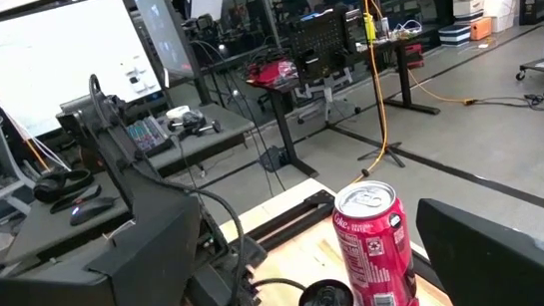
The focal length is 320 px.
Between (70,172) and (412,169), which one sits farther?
(412,169)

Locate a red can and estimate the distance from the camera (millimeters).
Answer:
(371, 244), 264 millimeters

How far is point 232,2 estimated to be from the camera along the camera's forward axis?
338.0cm

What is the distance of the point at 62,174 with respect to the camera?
124.9 centimetres

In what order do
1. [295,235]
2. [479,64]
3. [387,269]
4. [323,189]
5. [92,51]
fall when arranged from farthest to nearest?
[479,64] → [92,51] → [323,189] → [295,235] → [387,269]

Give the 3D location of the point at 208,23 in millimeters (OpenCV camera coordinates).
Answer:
(-257, -525, 1317)

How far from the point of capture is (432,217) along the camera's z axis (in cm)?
9.5

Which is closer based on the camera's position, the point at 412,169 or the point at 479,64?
the point at 412,169

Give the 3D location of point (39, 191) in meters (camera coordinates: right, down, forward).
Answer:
(-0.818, 0.137, 1.163)

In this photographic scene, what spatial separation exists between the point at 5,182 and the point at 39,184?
6.677 ft

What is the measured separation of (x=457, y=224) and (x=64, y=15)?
3.328 m

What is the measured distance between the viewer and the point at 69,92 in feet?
9.221

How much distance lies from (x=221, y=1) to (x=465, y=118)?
7.964 ft

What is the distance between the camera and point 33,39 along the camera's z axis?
8.658 feet

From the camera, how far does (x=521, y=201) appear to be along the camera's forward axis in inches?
68.29

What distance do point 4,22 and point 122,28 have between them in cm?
81.4

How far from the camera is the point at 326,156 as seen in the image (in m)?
2.903

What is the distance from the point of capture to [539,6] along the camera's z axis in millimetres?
4453
